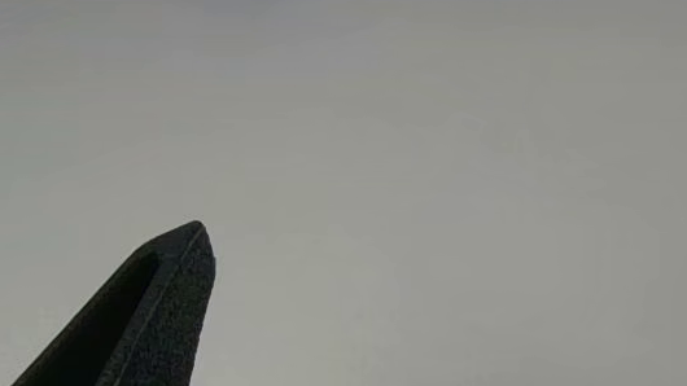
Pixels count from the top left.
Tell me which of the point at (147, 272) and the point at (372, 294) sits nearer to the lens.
the point at (147, 272)
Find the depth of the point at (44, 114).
40.0 cm
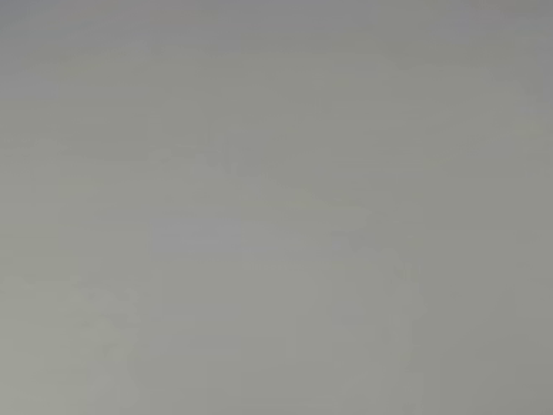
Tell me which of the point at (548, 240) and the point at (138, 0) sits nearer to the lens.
the point at (548, 240)
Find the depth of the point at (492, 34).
44.5 cm
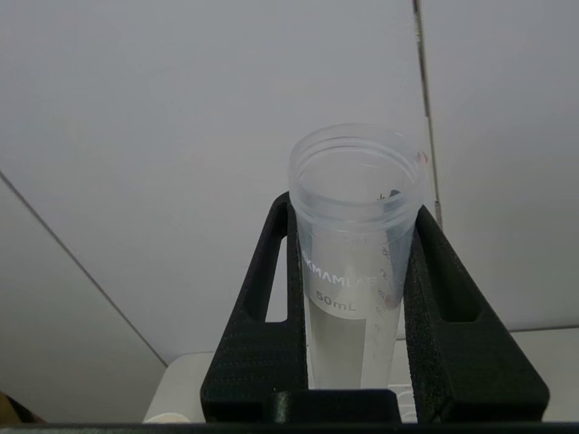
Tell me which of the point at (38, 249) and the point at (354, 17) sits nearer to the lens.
the point at (354, 17)
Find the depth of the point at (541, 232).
35.5 cm
